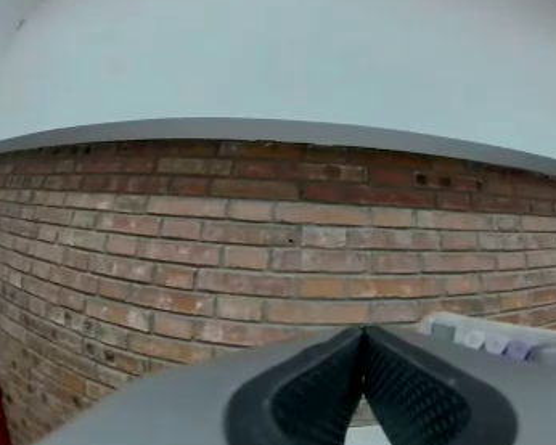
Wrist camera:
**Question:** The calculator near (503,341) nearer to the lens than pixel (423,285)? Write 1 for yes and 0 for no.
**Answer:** 1

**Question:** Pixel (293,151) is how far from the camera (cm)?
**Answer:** 63.5 centimeters

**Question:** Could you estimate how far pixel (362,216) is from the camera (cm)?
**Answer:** 56.3 centimeters

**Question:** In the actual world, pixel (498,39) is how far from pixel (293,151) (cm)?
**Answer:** 87.6 centimeters

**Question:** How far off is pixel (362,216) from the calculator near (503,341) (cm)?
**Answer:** 45.9 centimeters

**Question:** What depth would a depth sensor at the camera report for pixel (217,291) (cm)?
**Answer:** 57.6 centimeters

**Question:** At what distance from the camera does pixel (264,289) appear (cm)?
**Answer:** 56.0 centimeters

